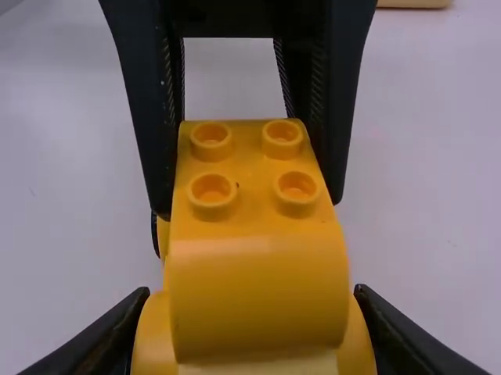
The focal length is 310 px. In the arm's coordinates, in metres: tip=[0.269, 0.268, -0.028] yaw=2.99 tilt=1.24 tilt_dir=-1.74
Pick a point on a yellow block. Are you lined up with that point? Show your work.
Yellow block: at (256, 279)
Going straight down, the gripper lands at: (253, 303)
Gap right in the picture ≈ 0.000 m
Gap up in the picture ≈ -0.013 m (measured parallel to the ground, though from here the point appears above the landing spot)
Picture right, in the arm's axes = (cos(yaw), sin(yaw)) = (cos(2.99), sin(2.99)) = (-0.989, 0.151)
Picture up, in the arm's axes = (-sin(yaw), cos(yaw)) = (-0.151, -0.989)
Move = gap right × picture right + gap up × picture up = 0.000 × (-0.989, 0.151) + (-0.013) × (-0.151, -0.989) = (0.002, 0.013) m
Target = tip + move = (0.269, 0.268) + (0.002, 0.013) = (0.271, 0.281) m
Distance to move = √(0.002² + 0.013²) = 0.013 m
Lined up (within 0.02 m)? 0.013 < 0.02, so yes
